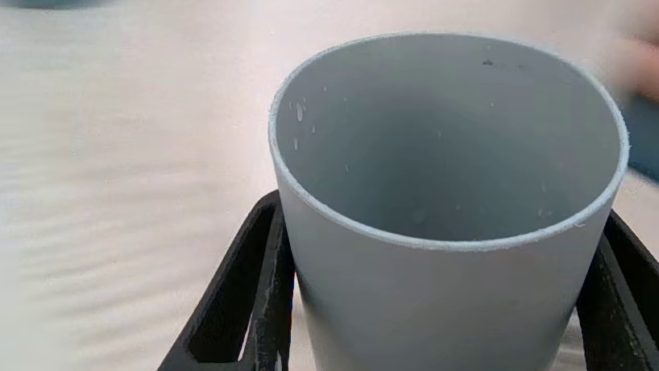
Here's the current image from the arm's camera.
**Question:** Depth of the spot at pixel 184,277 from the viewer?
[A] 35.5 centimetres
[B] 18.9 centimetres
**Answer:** A

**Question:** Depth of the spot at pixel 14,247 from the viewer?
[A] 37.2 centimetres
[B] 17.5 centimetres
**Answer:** A

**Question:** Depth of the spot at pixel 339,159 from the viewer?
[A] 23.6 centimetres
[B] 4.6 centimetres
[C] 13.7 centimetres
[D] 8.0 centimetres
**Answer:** C

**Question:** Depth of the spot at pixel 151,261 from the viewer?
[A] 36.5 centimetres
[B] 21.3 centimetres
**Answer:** A

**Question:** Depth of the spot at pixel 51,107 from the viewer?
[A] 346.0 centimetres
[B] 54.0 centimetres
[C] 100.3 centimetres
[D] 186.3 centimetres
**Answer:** B

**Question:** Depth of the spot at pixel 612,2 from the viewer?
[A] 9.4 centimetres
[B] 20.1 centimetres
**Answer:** B

